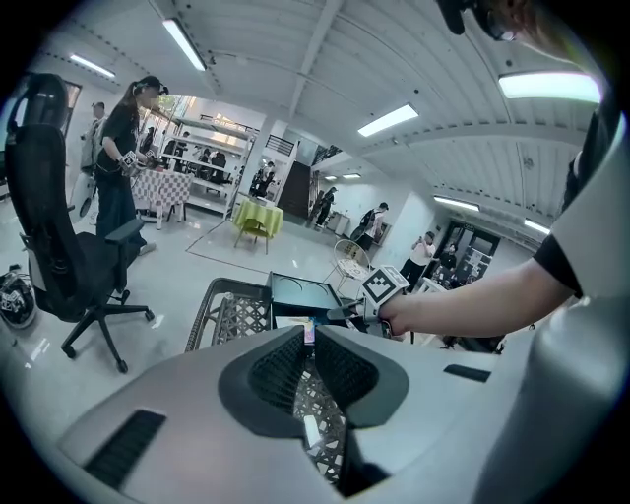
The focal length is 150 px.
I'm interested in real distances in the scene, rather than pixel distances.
How much distance lies between point (227, 337) and point (414, 221), point to point? Roughly is fine. Answer in a sentence.
Answer: The direct distance between point (227, 337) and point (414, 221) works out to 4.6 m.
how far away is point (195, 214) from the camera in this shot
Roughly is fine. Answer in a sentence.
Answer: The range from the camera to point (195, 214) is 2.5 m.
Distance, point (240, 248) to point (195, 214)? Roughly is fine. Answer in a sentence.
Answer: As the crow flies, point (240, 248) to point (195, 214) is 1.6 m.
